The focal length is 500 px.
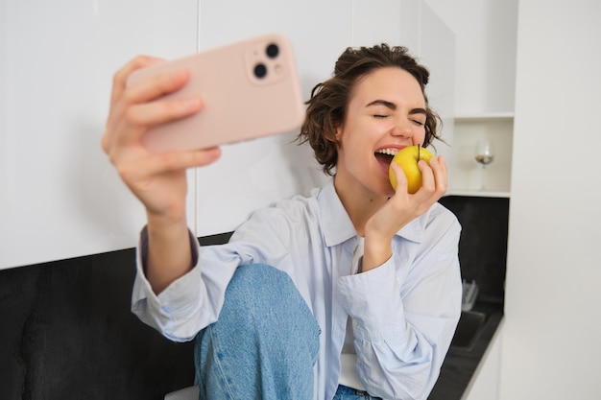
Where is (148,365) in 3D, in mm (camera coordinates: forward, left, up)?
(1017, 307, -336)

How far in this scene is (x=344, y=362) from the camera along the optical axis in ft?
3.72

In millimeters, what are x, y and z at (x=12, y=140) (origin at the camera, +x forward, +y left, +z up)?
(567, 324, 67)

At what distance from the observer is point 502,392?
2.23m

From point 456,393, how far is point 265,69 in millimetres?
1151

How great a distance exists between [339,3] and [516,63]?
1222 mm

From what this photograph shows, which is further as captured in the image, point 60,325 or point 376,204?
point 376,204

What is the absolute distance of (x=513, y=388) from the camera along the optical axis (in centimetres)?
221

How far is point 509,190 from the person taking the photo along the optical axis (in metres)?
2.38

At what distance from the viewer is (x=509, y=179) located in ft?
7.80

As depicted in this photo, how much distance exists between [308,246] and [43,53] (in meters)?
0.68

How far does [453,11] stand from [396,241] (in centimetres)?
170

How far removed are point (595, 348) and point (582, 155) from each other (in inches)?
30.7

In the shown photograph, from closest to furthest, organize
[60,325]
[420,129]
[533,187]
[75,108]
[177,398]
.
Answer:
[75,108] → [60,325] → [177,398] → [420,129] → [533,187]

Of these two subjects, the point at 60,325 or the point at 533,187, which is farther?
the point at 533,187

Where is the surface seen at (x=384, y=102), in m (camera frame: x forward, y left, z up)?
(1.11, -0.19, 0.22)

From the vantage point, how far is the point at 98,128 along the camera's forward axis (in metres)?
0.67

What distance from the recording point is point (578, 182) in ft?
6.58

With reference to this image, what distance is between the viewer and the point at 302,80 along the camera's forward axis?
1.17m

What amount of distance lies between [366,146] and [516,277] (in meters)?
1.38

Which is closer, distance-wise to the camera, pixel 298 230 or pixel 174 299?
pixel 174 299

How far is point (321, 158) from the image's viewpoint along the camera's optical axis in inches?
51.0

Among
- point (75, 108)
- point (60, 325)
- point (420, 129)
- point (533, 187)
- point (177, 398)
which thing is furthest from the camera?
point (533, 187)
